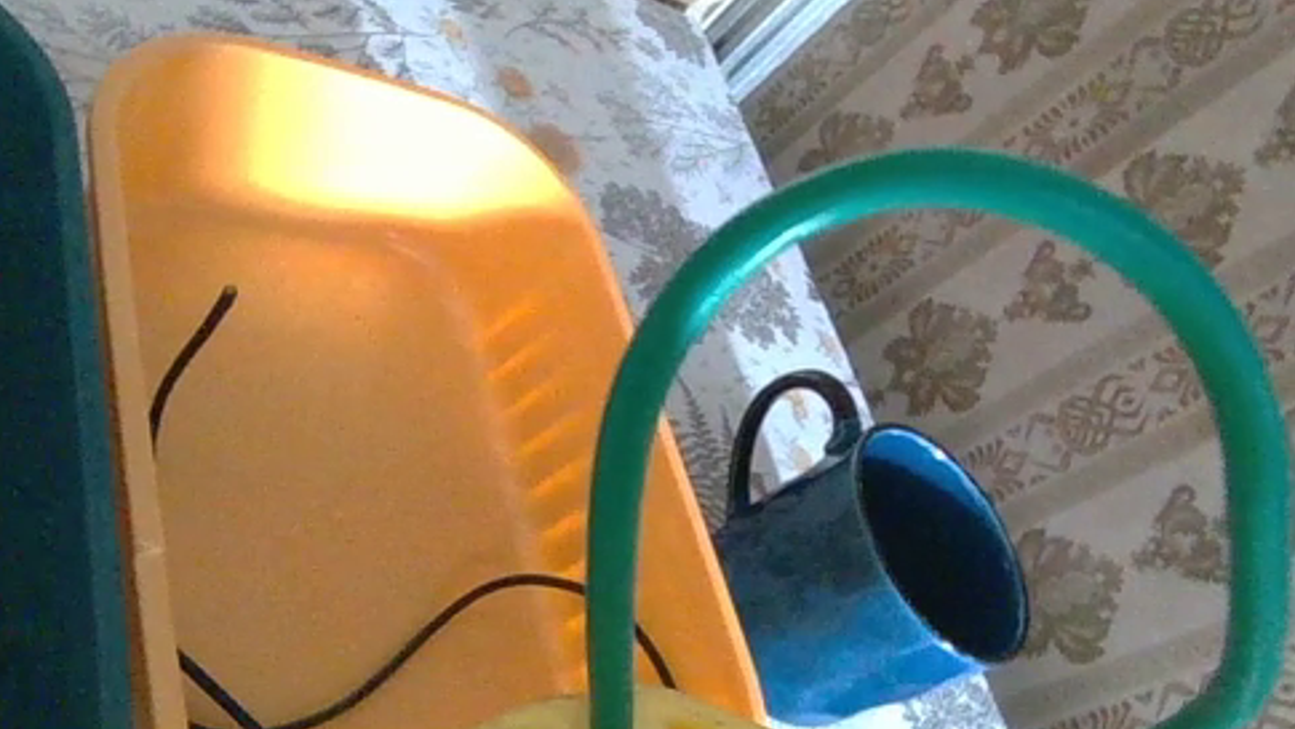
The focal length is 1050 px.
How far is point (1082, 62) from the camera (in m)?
0.538
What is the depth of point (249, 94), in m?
0.303
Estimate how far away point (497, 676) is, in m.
0.311
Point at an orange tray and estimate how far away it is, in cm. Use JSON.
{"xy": [380, 436], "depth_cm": 33.0}
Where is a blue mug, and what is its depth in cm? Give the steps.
Position in the image: (874, 572)
Endpoints: (809, 373), (913, 696)
Apparent span = sqrt((913 - 809)^2 + (696 - 373)^2) = 339 px
Real span ≈ 11.4 cm
Depth = focal length * real span / apparent span = 1050 * 11.4 / 339 = 35.3 cm
